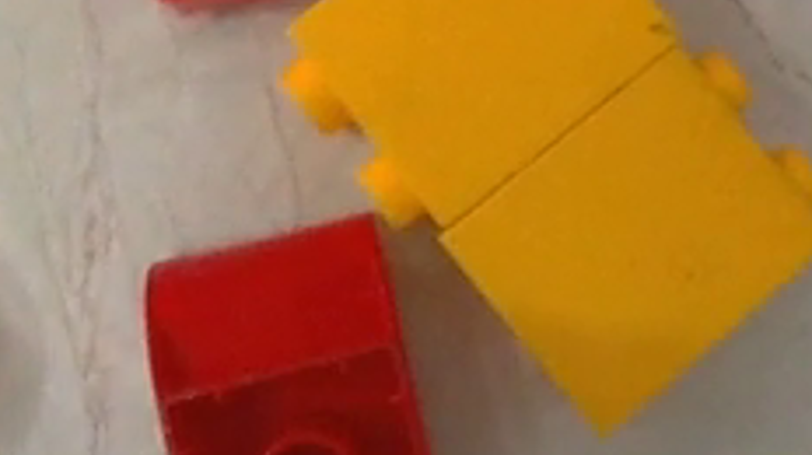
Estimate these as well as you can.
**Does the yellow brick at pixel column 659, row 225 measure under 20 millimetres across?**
no

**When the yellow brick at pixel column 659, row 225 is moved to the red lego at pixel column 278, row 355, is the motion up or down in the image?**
down

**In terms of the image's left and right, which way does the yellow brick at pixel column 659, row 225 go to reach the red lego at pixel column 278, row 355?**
left

